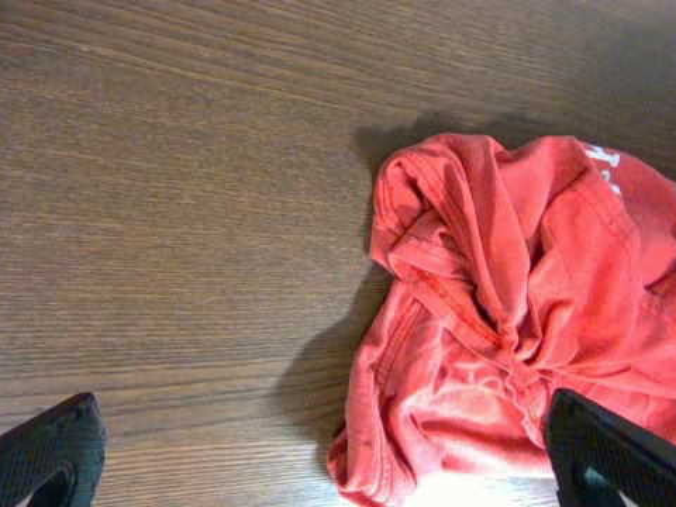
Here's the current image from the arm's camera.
the lettered red cloth at pixel (549, 251) separation from fingertips: 207mm
